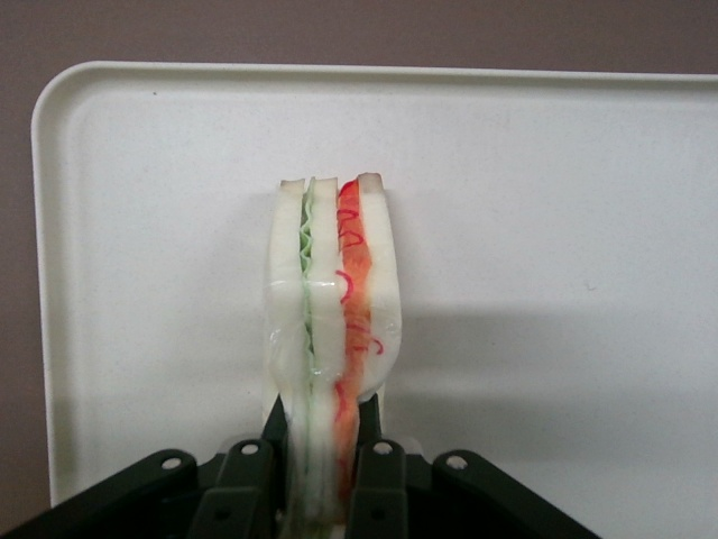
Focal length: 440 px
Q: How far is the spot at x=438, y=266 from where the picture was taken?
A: about 22.8 cm
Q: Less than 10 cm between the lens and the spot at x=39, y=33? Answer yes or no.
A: no
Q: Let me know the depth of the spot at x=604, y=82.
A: about 22.2 cm
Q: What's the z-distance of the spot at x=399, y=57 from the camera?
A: about 22.0 cm
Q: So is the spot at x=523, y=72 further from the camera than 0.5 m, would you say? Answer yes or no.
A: no
